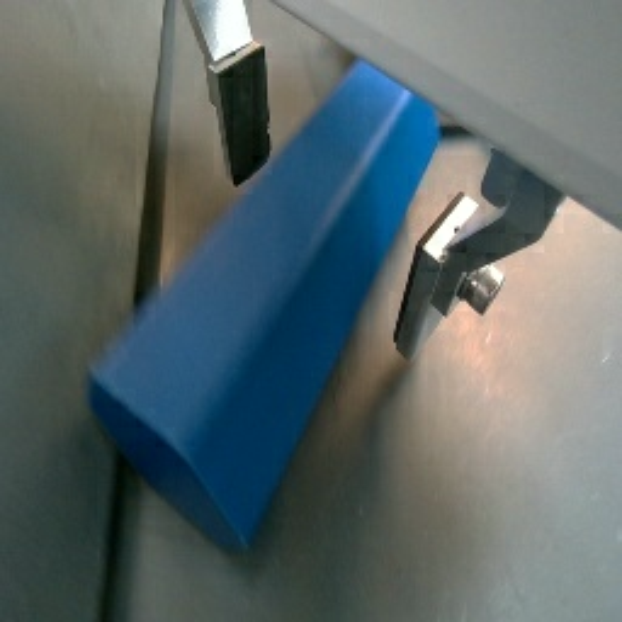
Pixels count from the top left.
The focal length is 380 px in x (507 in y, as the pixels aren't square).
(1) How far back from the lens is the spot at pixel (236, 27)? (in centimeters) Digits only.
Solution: 13.8
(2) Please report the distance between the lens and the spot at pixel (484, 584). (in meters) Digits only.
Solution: 0.103
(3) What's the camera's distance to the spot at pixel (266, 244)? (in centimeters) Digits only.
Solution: 9.9
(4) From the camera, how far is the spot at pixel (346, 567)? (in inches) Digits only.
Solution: 4.1
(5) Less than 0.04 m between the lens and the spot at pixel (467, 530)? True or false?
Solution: False.
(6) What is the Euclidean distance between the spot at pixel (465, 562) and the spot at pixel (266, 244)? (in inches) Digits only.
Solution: 3.4
